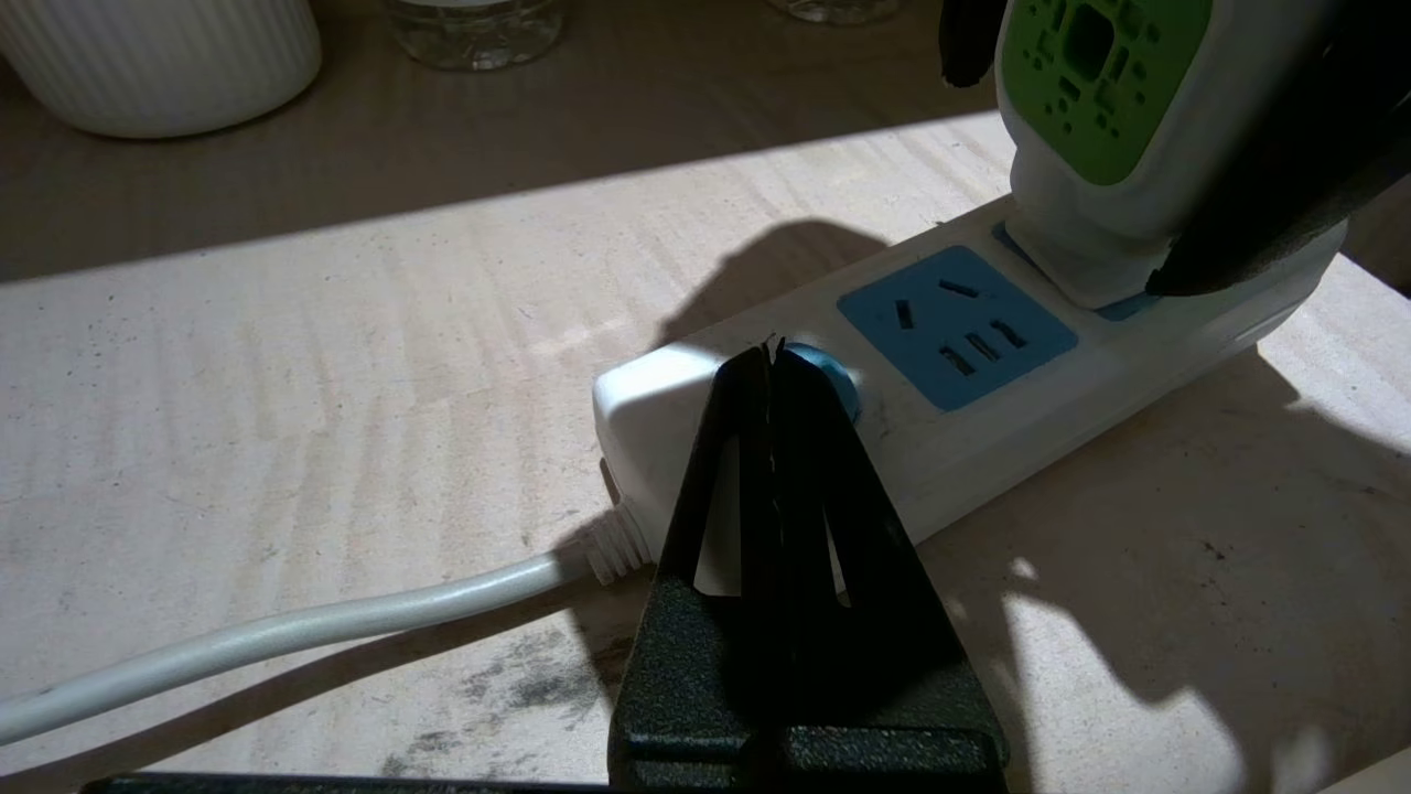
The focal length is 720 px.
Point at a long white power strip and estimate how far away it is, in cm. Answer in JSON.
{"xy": [952, 455], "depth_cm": 11.8}
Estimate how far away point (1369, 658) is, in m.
0.131
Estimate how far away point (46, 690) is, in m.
0.113
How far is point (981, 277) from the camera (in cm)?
14.0
